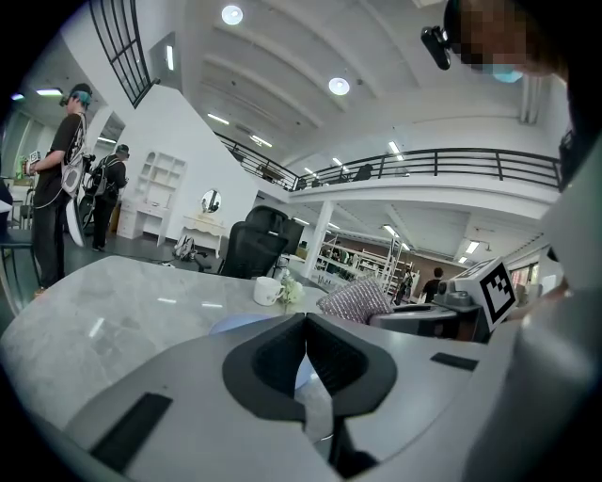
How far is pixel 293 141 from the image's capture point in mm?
4802

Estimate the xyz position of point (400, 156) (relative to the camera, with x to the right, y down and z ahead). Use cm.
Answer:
(240.4, -217.8, 282.6)

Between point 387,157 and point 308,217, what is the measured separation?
335.4 cm

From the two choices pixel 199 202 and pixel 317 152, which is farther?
pixel 317 152

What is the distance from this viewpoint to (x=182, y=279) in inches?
17.98

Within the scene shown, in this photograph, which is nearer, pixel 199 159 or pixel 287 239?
pixel 287 239

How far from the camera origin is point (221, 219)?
10.147ft

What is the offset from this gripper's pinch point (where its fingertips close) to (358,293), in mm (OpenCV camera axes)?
(62, 10, 59)

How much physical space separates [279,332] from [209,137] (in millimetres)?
4192

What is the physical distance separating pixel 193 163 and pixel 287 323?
3901 millimetres

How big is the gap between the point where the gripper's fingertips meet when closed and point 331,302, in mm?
65

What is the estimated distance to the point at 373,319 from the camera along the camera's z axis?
148mm

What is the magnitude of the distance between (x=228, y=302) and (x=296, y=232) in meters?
1.613

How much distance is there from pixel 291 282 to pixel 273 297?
14.5 cm

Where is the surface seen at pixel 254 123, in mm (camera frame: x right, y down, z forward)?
(-1745, -4231, 3980)

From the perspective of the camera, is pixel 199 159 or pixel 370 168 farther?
pixel 370 168

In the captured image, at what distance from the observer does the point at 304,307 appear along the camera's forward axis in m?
0.614

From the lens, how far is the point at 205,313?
0.348 m

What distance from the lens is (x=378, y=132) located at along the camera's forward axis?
3135 mm

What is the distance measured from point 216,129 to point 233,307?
5770 mm

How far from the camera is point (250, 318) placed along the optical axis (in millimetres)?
374

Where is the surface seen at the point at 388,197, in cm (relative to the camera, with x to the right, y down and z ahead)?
(168.2, -92.3, 250.1)

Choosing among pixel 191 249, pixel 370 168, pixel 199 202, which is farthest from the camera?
pixel 370 168

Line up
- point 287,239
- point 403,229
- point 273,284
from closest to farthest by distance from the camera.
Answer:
point 273,284
point 287,239
point 403,229

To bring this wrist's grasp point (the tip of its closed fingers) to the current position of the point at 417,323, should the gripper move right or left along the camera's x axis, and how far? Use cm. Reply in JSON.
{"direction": "right", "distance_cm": 11.4}

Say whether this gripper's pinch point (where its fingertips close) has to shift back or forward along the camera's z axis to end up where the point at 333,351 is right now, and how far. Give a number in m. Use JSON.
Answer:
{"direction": "back", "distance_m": 0.037}

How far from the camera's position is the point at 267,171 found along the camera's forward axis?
475.5cm
